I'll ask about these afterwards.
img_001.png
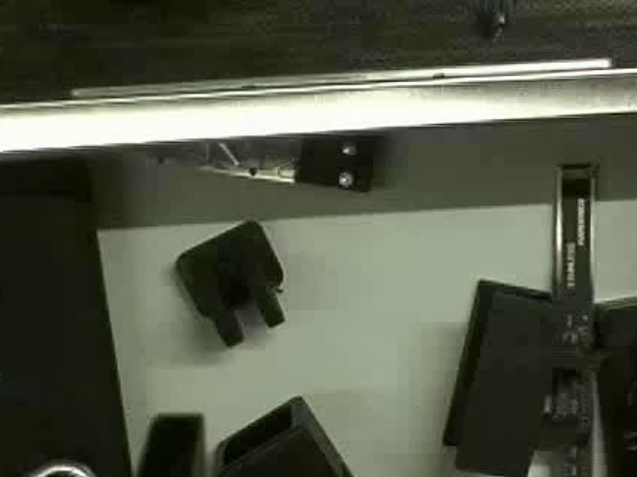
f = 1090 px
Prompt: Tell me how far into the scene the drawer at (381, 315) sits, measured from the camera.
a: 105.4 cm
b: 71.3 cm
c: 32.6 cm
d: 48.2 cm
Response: d

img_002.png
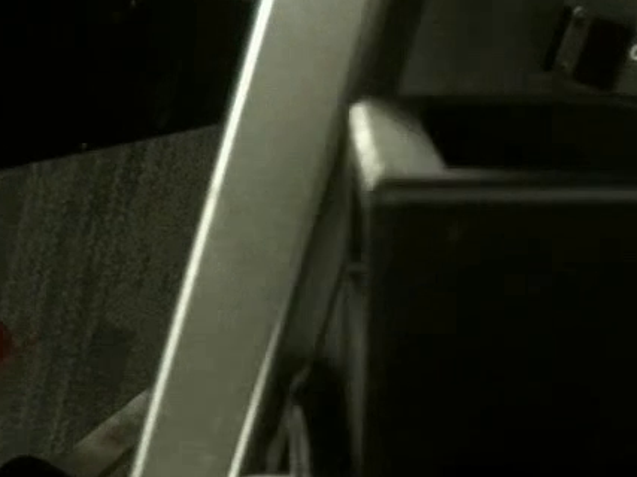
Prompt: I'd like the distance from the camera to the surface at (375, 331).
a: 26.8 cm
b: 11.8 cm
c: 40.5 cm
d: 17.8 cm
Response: b

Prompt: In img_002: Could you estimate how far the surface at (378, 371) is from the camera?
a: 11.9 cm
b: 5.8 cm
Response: a

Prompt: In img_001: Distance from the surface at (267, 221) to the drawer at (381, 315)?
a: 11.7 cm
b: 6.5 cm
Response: b

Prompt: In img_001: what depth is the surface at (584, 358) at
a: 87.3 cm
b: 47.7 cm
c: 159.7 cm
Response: b

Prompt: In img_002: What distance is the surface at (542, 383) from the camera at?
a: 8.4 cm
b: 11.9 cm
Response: b

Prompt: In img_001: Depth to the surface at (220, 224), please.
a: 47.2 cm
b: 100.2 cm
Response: a

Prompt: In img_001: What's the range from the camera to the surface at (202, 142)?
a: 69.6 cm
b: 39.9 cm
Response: b

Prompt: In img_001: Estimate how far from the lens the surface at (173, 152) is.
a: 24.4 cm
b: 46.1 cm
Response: b

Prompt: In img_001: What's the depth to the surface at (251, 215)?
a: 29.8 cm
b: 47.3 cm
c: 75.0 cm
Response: b

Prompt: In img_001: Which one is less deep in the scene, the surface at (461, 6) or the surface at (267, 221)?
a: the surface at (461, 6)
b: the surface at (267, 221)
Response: b

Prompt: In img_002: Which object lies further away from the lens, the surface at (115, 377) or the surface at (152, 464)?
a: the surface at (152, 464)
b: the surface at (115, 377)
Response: b

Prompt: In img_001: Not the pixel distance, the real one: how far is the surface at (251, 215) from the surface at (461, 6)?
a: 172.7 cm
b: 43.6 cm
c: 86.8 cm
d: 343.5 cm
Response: c

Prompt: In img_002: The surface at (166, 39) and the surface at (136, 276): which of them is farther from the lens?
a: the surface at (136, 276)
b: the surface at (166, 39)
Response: a

